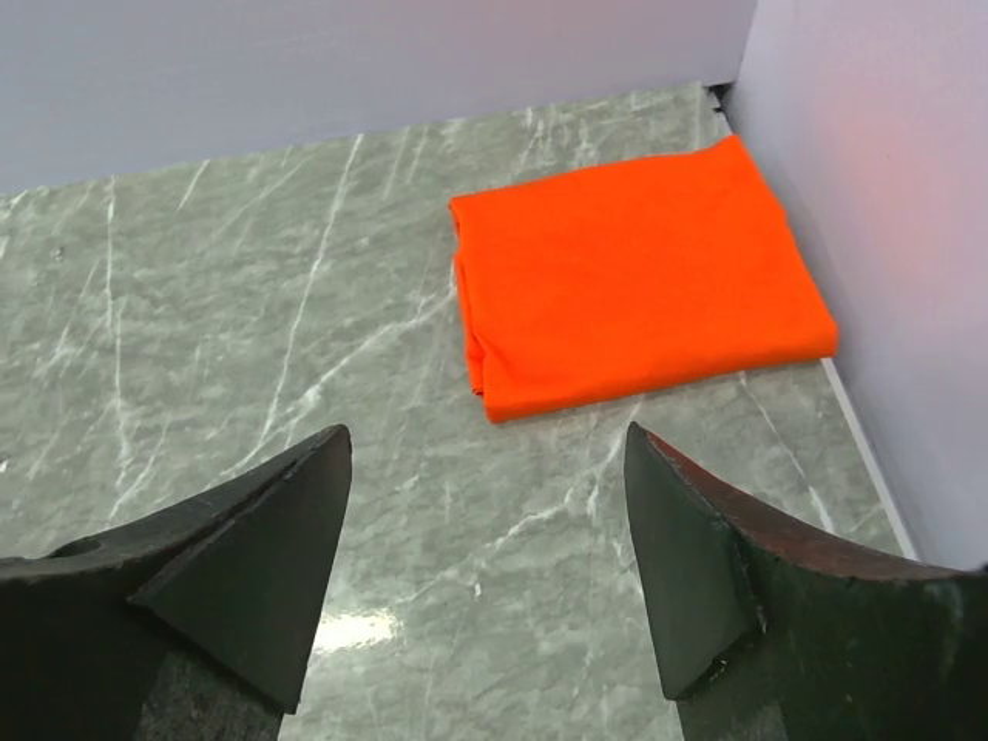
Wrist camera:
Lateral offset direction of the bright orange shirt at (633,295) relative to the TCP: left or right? right
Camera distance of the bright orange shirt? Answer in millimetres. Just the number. 432
